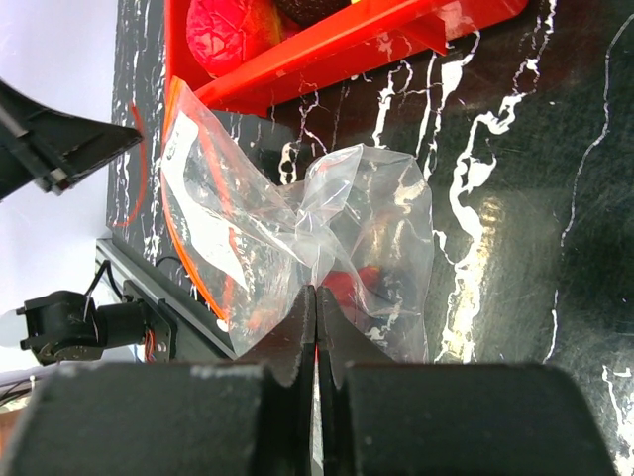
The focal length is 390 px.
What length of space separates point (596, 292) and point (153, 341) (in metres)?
0.547

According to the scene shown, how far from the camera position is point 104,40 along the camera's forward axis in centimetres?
69.9

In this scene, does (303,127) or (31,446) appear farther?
(303,127)

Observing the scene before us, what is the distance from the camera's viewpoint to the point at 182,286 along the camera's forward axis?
1.662 ft

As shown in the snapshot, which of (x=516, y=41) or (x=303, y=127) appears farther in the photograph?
(x=303, y=127)

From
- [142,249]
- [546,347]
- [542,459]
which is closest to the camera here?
[542,459]

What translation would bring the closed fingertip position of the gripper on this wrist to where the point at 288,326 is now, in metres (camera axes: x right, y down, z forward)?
(-0.007, 0.003, -0.048)

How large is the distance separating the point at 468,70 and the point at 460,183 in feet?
0.214

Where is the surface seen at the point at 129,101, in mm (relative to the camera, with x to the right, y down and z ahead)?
(-318, -233, 638)

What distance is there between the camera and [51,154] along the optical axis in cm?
33.0

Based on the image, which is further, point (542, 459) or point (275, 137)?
point (275, 137)

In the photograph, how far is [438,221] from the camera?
0.239 meters

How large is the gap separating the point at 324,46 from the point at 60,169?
265mm

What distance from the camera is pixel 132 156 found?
633 millimetres

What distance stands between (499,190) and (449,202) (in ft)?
0.100

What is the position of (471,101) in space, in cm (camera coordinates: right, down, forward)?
(8.7, -8.1, 22.2)

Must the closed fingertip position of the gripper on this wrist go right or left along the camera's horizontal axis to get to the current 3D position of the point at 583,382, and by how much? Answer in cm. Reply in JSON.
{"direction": "right", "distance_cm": 2.4}

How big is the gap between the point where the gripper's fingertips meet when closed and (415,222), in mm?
109

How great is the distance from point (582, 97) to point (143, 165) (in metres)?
0.581

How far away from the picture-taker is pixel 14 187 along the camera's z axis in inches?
12.90

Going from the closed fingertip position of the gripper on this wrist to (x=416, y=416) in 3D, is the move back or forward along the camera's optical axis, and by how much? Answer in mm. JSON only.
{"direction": "back", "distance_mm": 117}

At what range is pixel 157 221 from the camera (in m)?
0.563

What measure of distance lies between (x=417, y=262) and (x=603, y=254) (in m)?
0.093

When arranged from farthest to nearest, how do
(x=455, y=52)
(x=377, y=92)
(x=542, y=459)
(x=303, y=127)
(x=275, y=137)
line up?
(x=275, y=137) > (x=303, y=127) > (x=377, y=92) > (x=455, y=52) > (x=542, y=459)

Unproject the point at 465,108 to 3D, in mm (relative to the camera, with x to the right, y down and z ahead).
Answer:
(84, -78, 225)

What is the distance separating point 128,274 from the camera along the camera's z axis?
64.3 cm

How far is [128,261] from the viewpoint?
0.669 m
